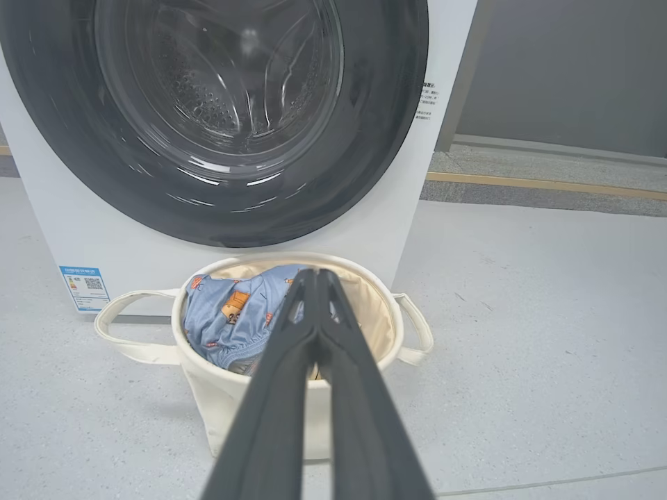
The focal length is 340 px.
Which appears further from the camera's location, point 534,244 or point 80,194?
point 534,244

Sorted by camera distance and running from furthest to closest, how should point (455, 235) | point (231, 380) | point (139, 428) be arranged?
point (455, 235), point (139, 428), point (231, 380)

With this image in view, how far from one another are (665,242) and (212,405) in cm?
166.3

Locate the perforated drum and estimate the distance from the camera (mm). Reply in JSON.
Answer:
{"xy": [200, 112], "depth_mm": 478}

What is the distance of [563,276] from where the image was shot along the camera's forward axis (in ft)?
3.275

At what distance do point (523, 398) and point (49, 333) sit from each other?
920 millimetres

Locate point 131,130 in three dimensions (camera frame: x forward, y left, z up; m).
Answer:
(0.460, 0.281, 0.167)

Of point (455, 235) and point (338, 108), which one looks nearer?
point (338, 108)

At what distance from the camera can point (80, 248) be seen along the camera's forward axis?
555 millimetres

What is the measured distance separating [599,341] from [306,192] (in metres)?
0.790

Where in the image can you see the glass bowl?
[217, 77]

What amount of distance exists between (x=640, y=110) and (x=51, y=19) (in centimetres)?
224.1

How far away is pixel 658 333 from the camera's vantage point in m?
0.838

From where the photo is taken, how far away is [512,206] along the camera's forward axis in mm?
1366

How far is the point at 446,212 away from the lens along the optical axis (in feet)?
4.130

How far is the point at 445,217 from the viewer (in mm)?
1229

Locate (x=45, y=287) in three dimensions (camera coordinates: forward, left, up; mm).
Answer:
(734, 644, -84)

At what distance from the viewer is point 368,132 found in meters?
0.455

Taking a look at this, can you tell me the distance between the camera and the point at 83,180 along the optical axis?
455mm
